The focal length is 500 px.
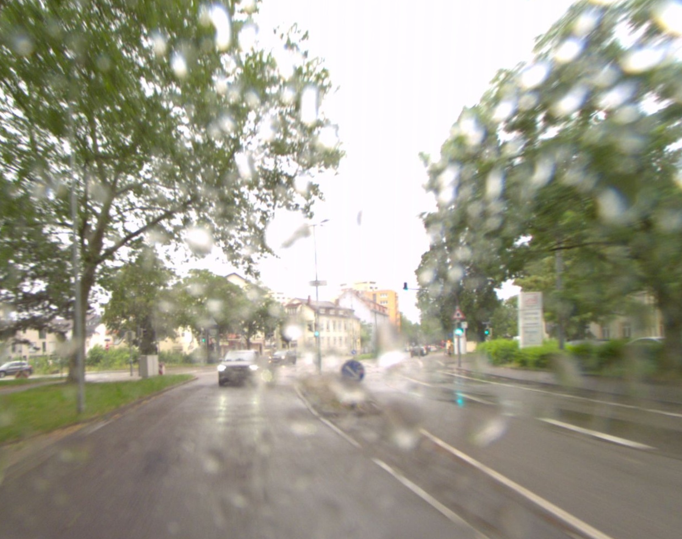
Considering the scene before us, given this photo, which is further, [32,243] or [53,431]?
[32,243]

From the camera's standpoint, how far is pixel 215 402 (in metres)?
15.2

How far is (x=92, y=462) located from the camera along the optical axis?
668cm

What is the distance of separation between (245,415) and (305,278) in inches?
662

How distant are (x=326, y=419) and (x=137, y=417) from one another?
479 centimetres

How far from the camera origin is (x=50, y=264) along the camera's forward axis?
2015 centimetres

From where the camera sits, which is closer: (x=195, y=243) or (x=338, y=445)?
(x=338, y=445)

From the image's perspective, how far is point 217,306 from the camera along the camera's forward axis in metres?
59.4

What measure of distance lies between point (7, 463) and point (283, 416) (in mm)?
6827

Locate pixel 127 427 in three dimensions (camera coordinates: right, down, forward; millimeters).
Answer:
(-4759, 3446, 10096)

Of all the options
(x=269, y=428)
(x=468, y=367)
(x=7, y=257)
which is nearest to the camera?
(x=269, y=428)

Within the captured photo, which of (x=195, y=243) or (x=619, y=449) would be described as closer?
(x=619, y=449)

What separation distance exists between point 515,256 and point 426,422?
11.6m

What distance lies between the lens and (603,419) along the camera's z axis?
12.6 meters

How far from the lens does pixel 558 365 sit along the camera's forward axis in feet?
88.1

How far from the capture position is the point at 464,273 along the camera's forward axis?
7270 centimetres

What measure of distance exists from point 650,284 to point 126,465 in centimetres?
1815

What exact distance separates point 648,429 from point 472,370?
2101 centimetres

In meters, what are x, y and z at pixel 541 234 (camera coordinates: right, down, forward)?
(6.23, -0.96, 19.18)

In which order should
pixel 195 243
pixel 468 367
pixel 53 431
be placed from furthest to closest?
pixel 468 367, pixel 195 243, pixel 53 431

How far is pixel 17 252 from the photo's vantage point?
22.6 m

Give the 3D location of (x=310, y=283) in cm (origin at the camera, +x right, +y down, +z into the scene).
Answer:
(-196, 77, 2908)

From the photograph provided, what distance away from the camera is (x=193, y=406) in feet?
45.6
